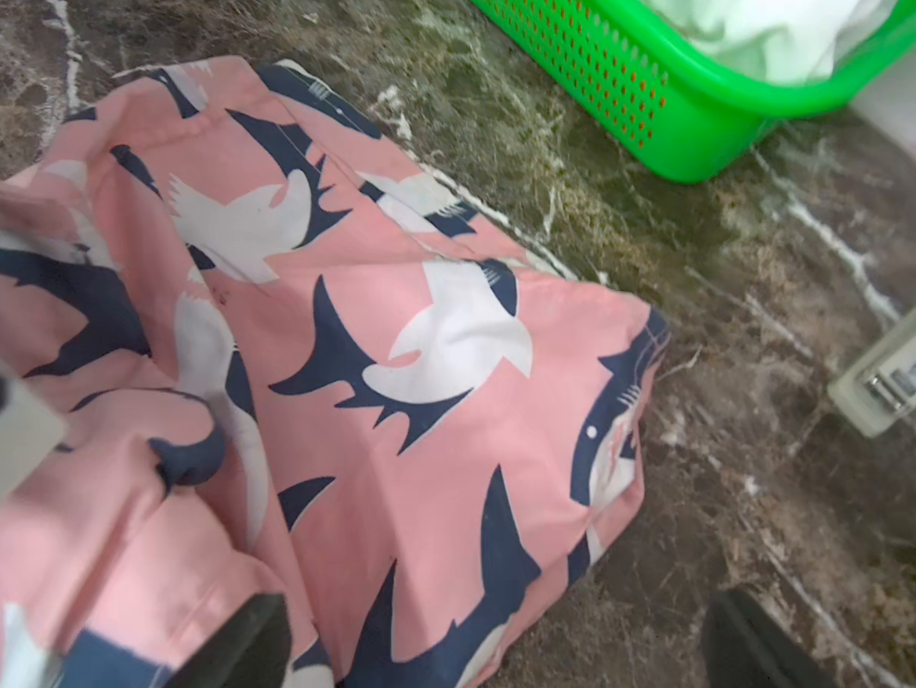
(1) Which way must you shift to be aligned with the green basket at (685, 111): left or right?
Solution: right
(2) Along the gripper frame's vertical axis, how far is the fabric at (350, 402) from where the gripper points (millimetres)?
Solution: 51 millimetres down
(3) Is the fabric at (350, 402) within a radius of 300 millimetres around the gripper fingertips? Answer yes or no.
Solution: yes
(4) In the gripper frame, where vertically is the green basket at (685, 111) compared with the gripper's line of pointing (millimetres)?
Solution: 57 millimetres up
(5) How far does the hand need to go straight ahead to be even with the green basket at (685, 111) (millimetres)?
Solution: 235 millimetres
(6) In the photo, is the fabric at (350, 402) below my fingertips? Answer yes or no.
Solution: no
